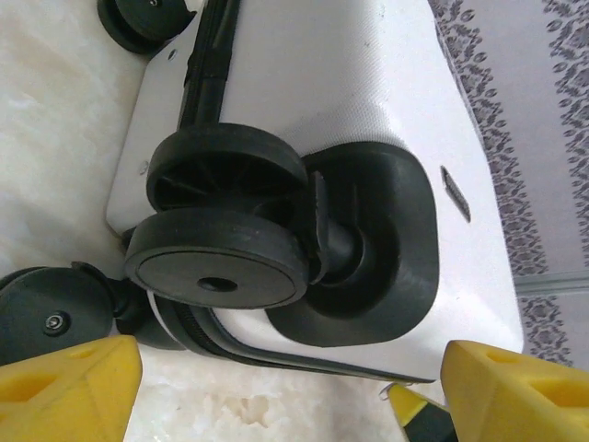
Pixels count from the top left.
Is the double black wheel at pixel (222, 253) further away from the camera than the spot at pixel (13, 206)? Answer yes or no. No
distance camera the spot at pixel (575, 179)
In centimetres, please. Roughly 58.8 centimetres
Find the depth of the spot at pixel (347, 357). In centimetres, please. Roughly 21.1 centimetres
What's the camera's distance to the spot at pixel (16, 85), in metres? Roughly 0.232 metres
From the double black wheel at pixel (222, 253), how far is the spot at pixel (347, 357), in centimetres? Roughly 14.4 centimetres
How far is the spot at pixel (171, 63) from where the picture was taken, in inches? Roughly 10.8 inches
